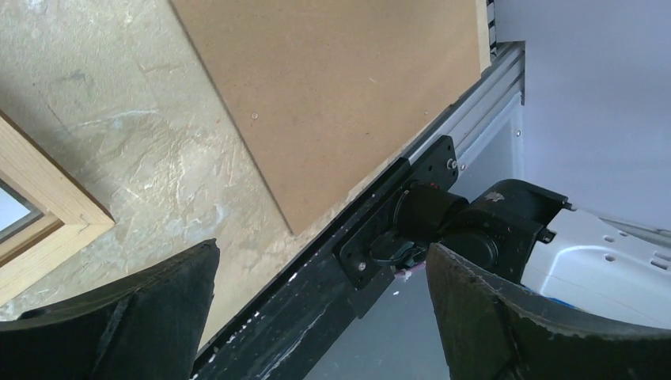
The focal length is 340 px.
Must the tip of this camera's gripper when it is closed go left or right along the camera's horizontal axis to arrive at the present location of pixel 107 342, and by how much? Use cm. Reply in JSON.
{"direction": "left", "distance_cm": 4.4}

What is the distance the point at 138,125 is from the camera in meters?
0.188

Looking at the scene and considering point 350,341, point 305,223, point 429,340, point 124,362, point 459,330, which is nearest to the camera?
point 124,362

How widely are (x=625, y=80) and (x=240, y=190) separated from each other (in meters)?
0.476

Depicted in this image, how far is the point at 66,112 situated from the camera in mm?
165

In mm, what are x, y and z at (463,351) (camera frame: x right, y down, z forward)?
(38, 49, 104)

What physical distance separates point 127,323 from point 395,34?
0.297 metres

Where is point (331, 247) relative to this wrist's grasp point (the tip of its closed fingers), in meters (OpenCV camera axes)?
(-0.001, 0.028, 0.179)

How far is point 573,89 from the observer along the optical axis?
0.462 meters

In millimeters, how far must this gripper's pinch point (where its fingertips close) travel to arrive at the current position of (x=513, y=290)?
78

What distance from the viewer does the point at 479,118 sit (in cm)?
44.8

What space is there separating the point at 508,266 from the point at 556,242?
0.038m

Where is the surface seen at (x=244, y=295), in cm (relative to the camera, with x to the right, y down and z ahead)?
(-7.6, 8.1, 27.0)

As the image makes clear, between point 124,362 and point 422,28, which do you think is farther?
point 422,28

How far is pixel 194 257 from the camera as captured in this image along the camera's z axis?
0.121 meters

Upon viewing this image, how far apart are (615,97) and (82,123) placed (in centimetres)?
55.8

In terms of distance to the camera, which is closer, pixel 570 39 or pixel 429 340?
pixel 570 39

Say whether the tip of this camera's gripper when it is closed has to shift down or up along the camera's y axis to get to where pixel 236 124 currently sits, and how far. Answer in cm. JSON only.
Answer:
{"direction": "up", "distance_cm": 6.9}

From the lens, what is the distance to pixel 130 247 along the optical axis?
203 millimetres

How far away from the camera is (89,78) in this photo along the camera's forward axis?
0.552 feet

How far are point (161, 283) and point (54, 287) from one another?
13.6cm

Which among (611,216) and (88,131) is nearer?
(88,131)

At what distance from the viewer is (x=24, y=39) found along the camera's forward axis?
150 mm

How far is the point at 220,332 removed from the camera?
0.891 ft

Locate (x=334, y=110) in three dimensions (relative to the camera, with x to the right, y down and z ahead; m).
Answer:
(-0.005, -0.067, 0.277)

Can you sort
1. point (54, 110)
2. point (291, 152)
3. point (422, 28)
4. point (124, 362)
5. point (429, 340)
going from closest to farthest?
point (124, 362), point (54, 110), point (291, 152), point (422, 28), point (429, 340)

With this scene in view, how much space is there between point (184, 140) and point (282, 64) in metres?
0.084
